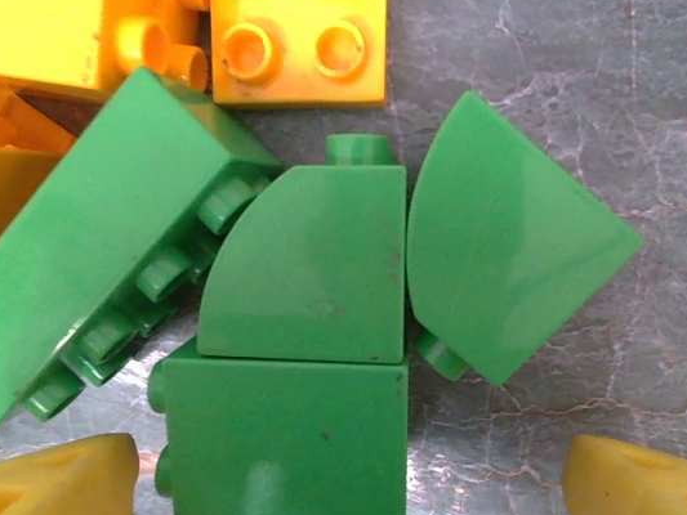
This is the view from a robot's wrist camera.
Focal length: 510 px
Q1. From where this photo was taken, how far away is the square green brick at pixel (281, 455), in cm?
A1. Approximately 7.7 centimetres.

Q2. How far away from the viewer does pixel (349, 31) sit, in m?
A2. Approximately 0.087 metres.

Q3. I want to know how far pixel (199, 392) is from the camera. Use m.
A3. Approximately 0.078 metres.

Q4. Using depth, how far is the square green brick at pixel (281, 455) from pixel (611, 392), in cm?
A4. Approximately 6.8 centimetres.

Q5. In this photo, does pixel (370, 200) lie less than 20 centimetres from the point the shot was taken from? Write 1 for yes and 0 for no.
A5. 1

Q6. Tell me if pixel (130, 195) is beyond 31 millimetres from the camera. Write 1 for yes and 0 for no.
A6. 1

